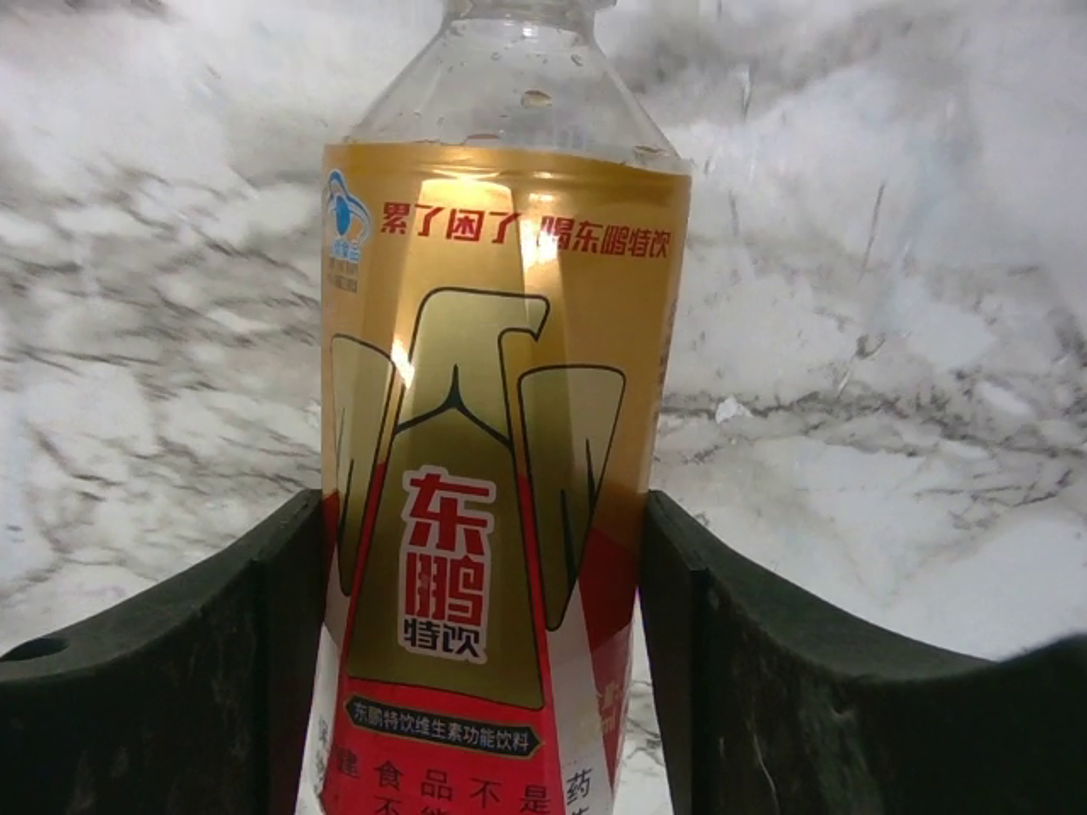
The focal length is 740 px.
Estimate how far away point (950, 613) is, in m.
0.237
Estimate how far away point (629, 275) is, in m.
0.113
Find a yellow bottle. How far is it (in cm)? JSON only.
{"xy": [508, 194], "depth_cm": 10.6}
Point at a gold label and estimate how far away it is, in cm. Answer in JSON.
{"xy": [503, 264], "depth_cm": 10.8}
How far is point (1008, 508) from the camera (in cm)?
22.4
